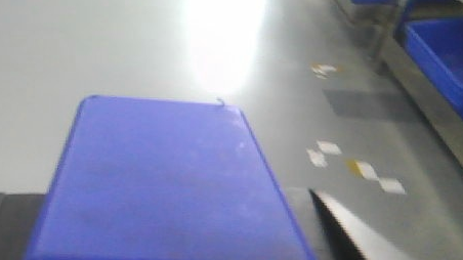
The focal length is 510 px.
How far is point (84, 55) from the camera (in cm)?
202.1
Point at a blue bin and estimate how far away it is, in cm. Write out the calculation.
Pixel: (168, 245)
Edge pixels: (36, 223), (295, 223)
Size in the image = 295 − 36 = 259 px
True size ≈ 4.1 cm
Depth = focal length × true size ÷ size in the image = 510 × 4.1 ÷ 259 = 8.1 cm
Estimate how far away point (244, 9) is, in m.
2.521
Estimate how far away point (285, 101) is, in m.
1.915
